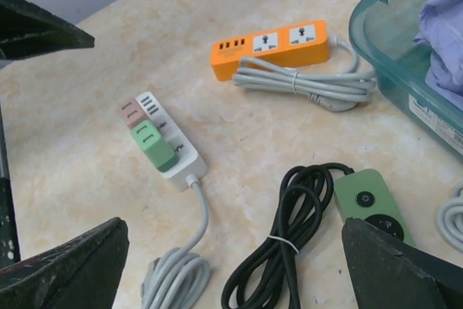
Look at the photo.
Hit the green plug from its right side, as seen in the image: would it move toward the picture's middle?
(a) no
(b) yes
(a)
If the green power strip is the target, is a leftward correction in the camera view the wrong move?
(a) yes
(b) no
(a)
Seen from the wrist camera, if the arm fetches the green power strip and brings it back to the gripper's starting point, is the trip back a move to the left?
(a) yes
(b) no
(a)
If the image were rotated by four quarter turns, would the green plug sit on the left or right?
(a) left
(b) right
(a)
